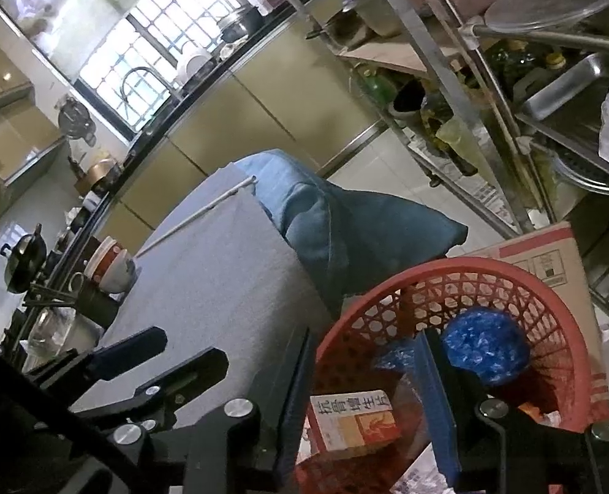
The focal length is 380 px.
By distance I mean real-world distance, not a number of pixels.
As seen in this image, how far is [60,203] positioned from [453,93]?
8.078 ft

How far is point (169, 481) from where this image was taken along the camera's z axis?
7.1 cm

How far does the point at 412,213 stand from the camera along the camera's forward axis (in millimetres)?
555

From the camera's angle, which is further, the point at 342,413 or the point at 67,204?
the point at 67,204

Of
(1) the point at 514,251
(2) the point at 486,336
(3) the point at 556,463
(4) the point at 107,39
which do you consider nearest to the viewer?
(3) the point at 556,463

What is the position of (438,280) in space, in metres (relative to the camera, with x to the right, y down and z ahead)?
(0.118, 0.030, 0.318)

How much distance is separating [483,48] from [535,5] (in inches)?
4.10

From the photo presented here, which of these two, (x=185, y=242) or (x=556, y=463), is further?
(x=185, y=242)

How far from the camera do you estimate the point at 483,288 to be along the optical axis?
0.292 metres

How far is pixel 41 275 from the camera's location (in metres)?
1.350

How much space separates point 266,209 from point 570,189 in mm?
569

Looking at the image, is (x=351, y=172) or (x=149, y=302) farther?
(x=351, y=172)

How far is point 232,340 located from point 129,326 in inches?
16.07

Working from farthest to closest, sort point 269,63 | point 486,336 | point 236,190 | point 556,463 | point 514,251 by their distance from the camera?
point 269,63
point 236,190
point 514,251
point 486,336
point 556,463

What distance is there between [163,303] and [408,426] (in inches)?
17.11

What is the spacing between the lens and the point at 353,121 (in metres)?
1.733

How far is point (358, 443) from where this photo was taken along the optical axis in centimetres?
25.6

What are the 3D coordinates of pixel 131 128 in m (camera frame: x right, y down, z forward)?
(-1.196, -0.778, 2.282)

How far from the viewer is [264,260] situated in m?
0.390

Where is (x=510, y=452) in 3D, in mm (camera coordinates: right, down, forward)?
(40, 42, 59)

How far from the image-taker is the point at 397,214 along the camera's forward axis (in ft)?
1.792

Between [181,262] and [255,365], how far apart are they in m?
0.375

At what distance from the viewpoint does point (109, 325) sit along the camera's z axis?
79.1 cm
